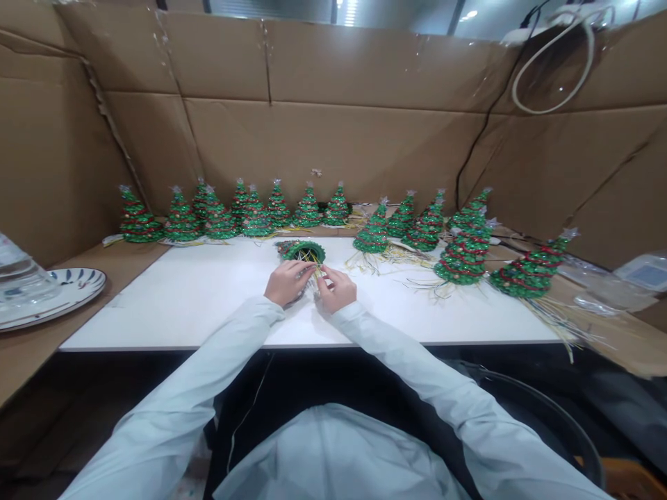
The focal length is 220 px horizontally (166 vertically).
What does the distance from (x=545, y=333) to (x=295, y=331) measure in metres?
0.445

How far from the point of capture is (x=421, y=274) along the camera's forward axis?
553 millimetres

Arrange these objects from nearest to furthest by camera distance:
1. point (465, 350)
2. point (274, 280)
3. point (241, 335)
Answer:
point (241, 335), point (274, 280), point (465, 350)

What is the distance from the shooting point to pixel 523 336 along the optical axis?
1.345 ft

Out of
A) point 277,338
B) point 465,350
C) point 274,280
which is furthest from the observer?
point 465,350

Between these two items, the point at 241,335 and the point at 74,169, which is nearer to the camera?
the point at 241,335

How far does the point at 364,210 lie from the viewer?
1033mm

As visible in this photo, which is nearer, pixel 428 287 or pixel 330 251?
pixel 428 287

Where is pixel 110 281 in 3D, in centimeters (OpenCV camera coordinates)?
(-47.3, 8.8, 43.4)

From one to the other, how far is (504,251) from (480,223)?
240 millimetres

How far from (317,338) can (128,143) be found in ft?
2.813

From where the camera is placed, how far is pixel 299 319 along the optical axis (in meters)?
0.385

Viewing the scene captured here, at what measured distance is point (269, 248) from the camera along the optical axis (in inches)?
23.78

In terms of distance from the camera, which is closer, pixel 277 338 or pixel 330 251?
pixel 277 338

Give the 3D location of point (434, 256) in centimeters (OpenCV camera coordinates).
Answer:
(28.6, 2.2, 64.8)

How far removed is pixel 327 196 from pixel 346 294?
0.555m

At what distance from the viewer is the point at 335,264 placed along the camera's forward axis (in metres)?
0.564

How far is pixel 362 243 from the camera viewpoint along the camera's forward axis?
62.8 centimetres

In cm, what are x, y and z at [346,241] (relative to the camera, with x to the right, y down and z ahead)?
(3.9, -3.6, 70.4)

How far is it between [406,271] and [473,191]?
0.585 m

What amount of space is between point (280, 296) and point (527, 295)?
516 millimetres

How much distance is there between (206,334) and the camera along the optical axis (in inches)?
13.76

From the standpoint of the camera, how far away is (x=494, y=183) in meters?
0.776
